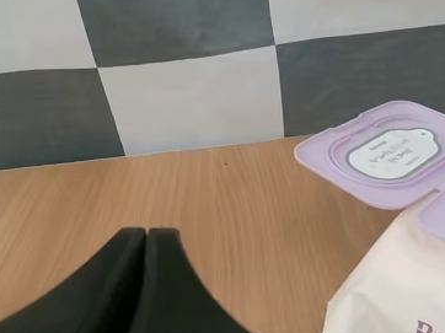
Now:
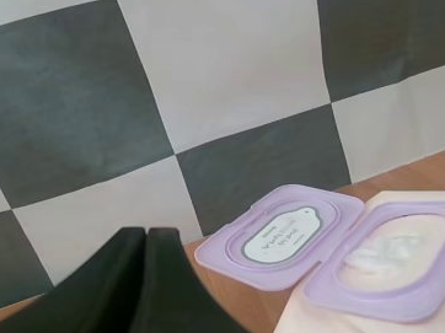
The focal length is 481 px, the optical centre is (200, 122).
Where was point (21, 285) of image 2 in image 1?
[93, 146]
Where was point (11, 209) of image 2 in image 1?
[97, 68]
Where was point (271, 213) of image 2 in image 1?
[381, 126]
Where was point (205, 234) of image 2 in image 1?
[292, 136]
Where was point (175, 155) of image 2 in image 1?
[275, 45]
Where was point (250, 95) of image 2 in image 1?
out of view
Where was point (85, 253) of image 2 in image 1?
[161, 128]
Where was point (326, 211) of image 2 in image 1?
out of view
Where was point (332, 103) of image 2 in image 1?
out of view
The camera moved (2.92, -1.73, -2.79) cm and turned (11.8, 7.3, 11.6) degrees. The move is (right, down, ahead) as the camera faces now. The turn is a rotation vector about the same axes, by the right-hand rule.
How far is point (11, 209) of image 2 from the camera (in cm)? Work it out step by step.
Same point in image 1: (97, 68)
Lens distortion: small
Corrected for the turn = (97, 68) rotated by (-11.8, -7.3, -11.6) degrees = (32, 196)
Parallax in x = 32 - 11 = 21 px
Pixels from centre = 32 - 200 = -168 px
Depth = (focal length · move right - pixels from centre · move ahead) / parallax = (481 · 2.92 - (-168) · (-2.79)) / 21 = (1404.52 - 468.72) / 21 = 935.8 / 21 = 44.6 cm
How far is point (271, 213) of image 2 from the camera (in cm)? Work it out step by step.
Same point in image 1: (381, 126)
Lens distortion: small
Corrected for the turn = (381, 126) rotated by (-11.8, -7.3, -11.6) degrees = (323, 194)
Parallax in x = 323 - 271 = 52 px
Pixels from centre = 323 - 200 = 123 px
Depth = (focal length · move right - pixels from centre · move ahead) / parallax = (481 · 2.92 - 123 · (-2.79)) / 52 = (1404.52 - (-343.17)) / 52 = 1747.69 / 52 = 33.6 cm
